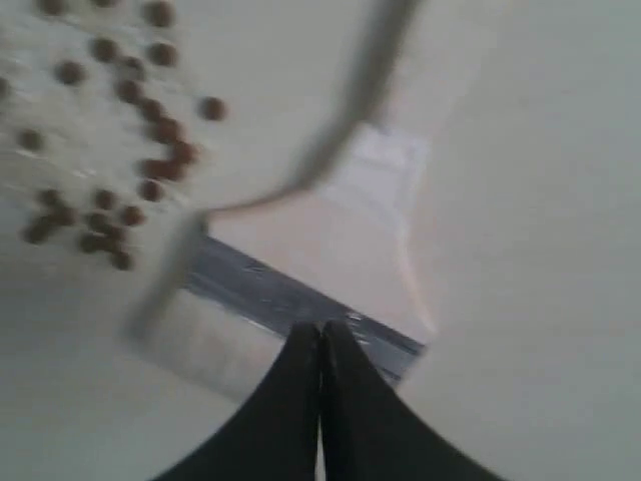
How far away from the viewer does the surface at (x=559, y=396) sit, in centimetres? 20.7 centimetres.
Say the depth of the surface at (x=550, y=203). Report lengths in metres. 0.177 metres.
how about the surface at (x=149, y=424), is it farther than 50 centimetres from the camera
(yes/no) No.
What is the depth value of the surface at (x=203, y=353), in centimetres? 21.7 centimetres.
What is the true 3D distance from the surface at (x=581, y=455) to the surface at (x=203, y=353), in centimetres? 17.1 centimetres.
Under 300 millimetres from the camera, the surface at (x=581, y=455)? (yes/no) Yes.
